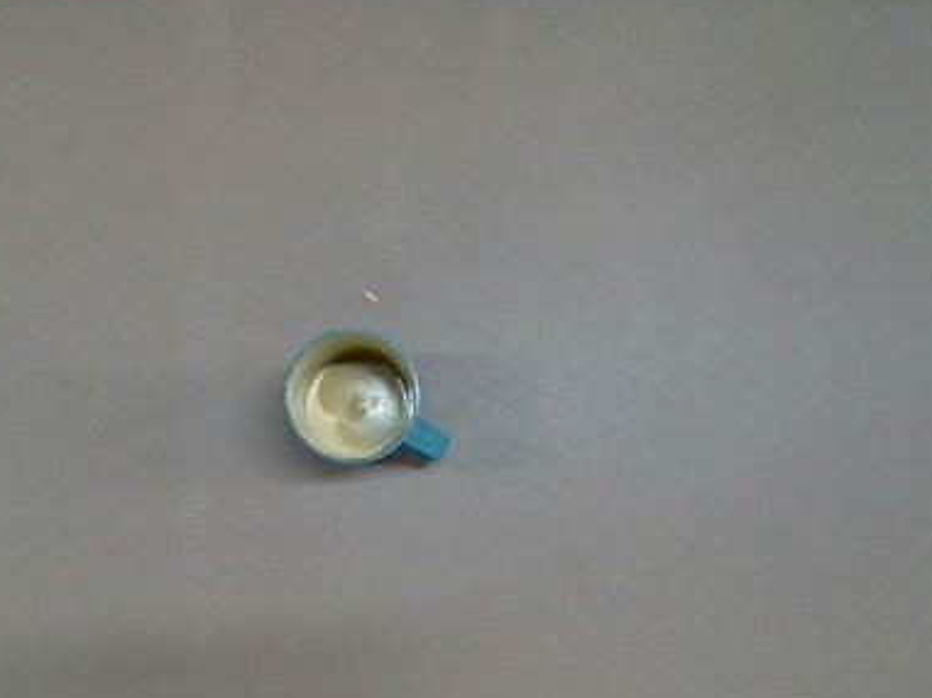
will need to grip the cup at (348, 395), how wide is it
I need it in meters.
Approx. 0.089 meters
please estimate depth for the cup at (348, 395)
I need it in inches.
Approx. 25.6 inches
